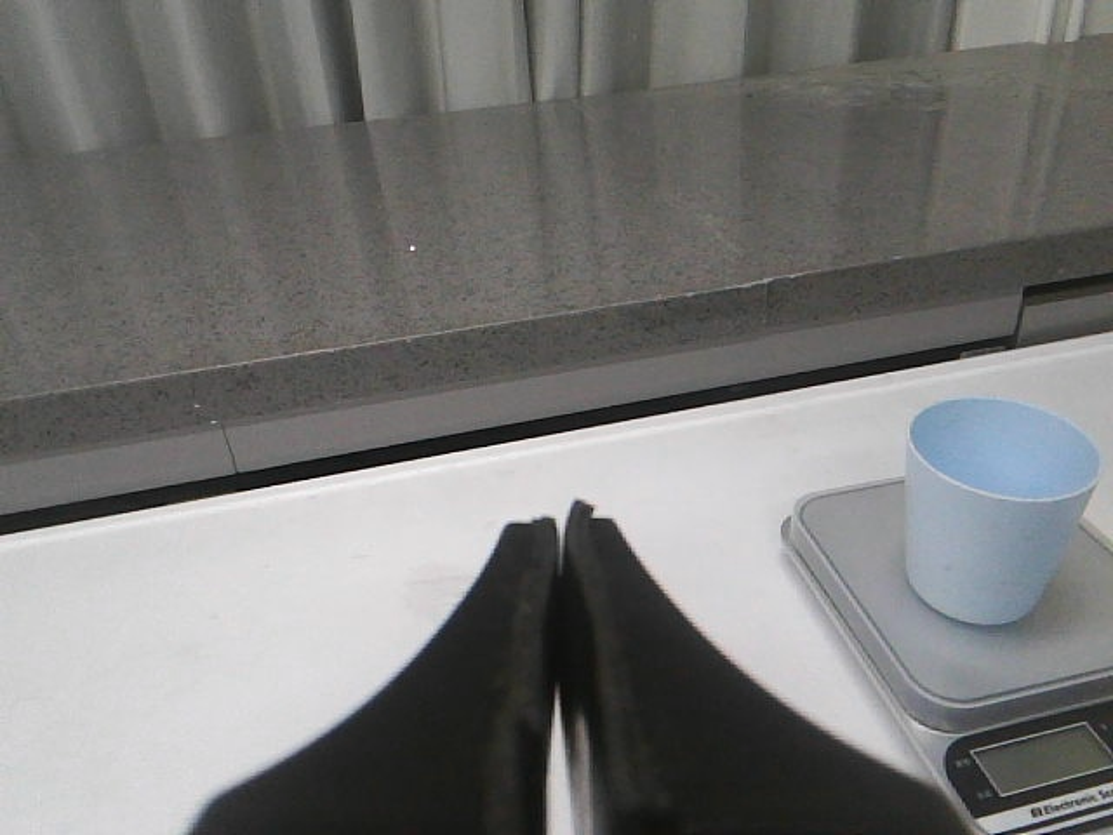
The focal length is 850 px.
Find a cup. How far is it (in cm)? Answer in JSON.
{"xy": [999, 470], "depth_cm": 39.9}
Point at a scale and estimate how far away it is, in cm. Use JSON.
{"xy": [1002, 705], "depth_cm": 35.8}
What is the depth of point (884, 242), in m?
0.621
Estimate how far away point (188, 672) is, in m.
0.441
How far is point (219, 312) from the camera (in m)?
0.591
